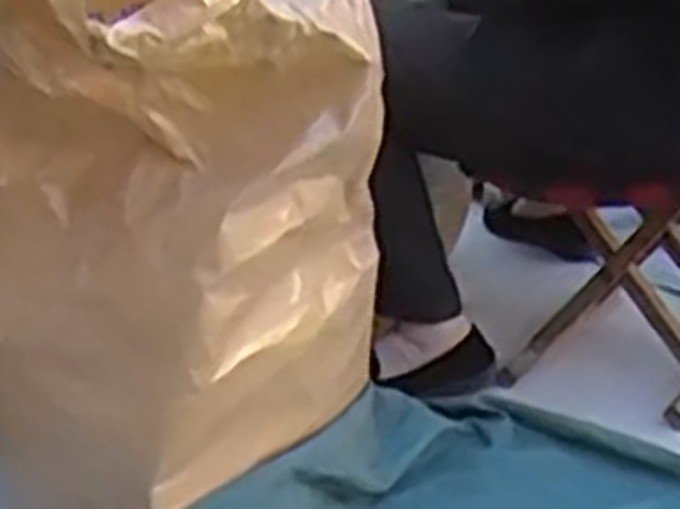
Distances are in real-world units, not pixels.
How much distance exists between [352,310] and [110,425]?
279mm

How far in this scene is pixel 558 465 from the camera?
1408mm

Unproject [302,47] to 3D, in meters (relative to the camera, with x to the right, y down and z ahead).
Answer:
(-0.032, -0.175, 1.081)

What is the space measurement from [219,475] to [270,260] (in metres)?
0.210

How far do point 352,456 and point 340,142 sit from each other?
37.4cm

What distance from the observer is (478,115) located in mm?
1368

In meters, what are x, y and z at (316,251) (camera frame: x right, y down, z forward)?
(-0.023, -0.003, 1.289)

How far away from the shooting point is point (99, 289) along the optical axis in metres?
1.159

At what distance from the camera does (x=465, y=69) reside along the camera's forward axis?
1327 millimetres

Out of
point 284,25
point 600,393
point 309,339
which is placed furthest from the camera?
point 600,393

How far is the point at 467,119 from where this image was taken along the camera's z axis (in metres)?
1.386

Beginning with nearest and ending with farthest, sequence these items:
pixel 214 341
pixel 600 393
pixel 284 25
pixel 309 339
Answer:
1. pixel 284 25
2. pixel 214 341
3. pixel 309 339
4. pixel 600 393

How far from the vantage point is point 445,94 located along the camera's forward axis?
1357 mm

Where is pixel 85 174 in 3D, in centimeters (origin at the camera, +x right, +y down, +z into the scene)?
(-24.0, -7.5, 121.5)

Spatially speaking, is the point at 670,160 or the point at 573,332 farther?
the point at 573,332

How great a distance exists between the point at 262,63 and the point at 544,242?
41.56 inches

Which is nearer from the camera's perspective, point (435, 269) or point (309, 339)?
point (309, 339)

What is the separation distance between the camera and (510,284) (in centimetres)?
194.7

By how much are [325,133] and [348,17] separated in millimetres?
107

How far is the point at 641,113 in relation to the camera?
1327mm

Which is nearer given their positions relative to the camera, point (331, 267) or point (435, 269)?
point (331, 267)

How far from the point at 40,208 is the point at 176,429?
0.250 meters

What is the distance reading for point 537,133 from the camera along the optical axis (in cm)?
135.9
